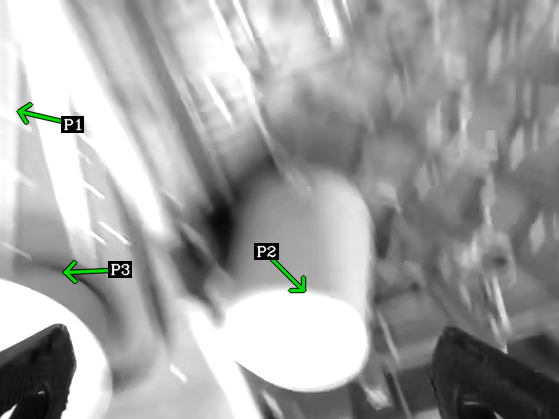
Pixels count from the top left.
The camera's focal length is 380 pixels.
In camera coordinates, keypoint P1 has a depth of 23.3 cm.
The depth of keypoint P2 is 14.2 cm.
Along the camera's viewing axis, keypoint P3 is 26.2 cm out.
